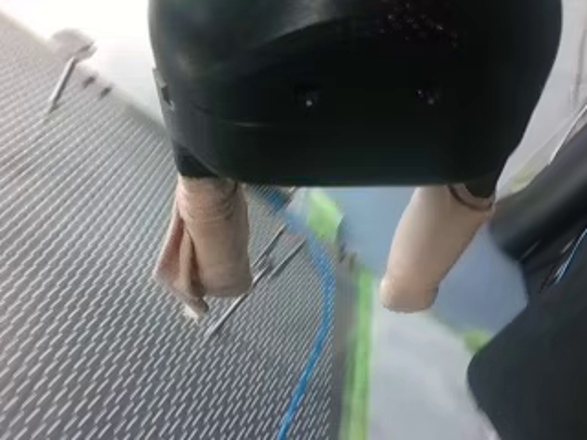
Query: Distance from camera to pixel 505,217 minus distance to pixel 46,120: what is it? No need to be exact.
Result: 76 cm
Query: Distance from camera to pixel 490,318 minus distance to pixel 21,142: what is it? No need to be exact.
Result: 53 cm
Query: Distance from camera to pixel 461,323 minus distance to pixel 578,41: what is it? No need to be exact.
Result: -35 cm
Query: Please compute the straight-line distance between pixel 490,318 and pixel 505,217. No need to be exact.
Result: 39 cm
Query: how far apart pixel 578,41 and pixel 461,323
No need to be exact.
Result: 88 cm
